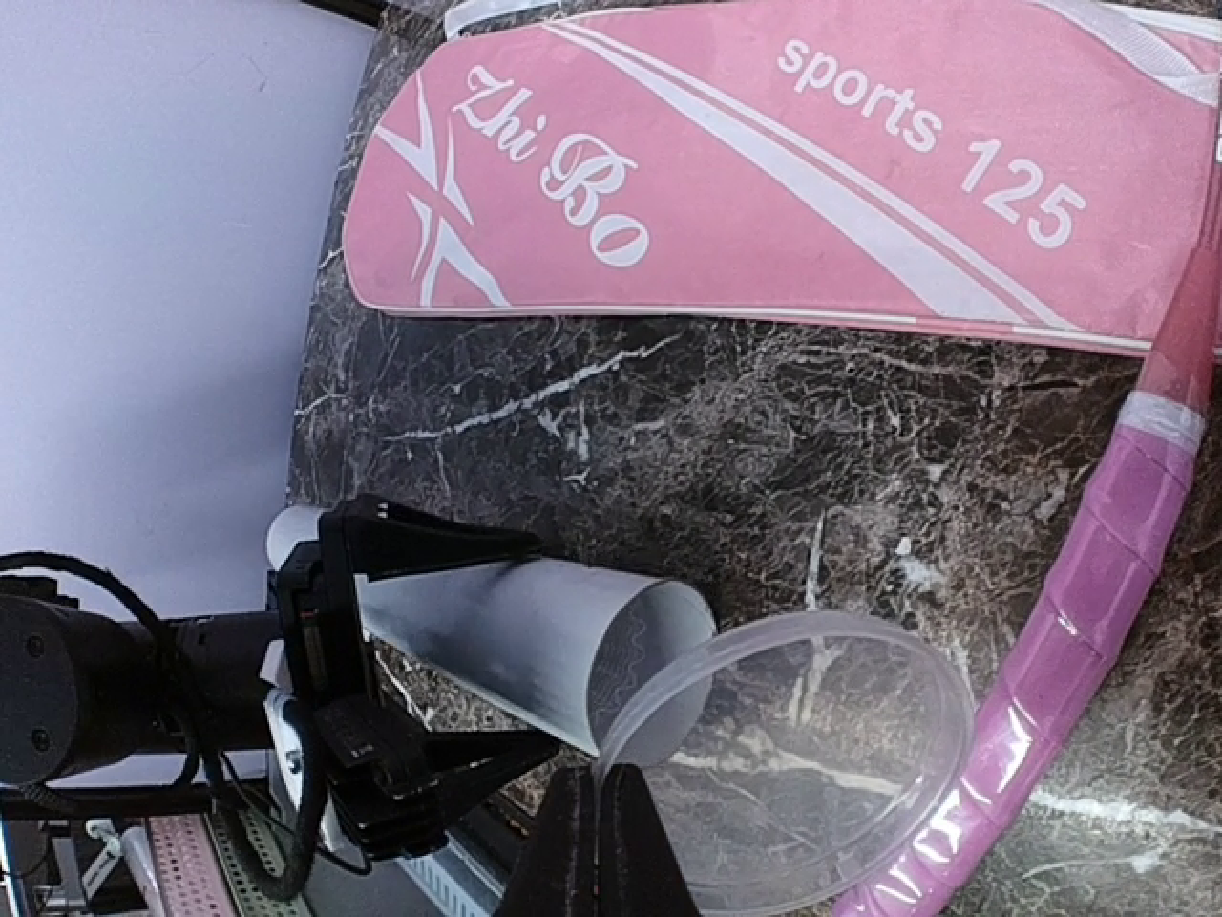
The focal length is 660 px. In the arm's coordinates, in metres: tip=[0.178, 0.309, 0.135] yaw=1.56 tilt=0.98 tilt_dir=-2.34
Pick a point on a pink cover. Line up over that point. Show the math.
Pink cover: pixel (948, 167)
Where the gripper would land: (673, 767)
Error right in the image ≈ 0.036 m
Error up in the image ≈ 0.151 m
Image right, in the arm's axes = (cos(yaw), sin(yaw)) = (cos(1.56), sin(1.56)) = (0.011, 1.000)
Image up, in the arm's axes = (-sin(yaw), cos(yaw)) = (-1.000, 0.011)
Move = error right × image right + error up × image up = 0.036 × (0.011, 1.000) + 0.151 × (-1.000, 0.011) = (-0.151, 0.038) m
Target = tip + move = (0.178, 0.309) + (-0.151, 0.038) = (0.027, 0.347) m
Distance to move = √((-0.151)² + 0.038²) = 0.156 m
Lined up before moving (within 0.02 m)? 0.156 ≥ 0.02, so no
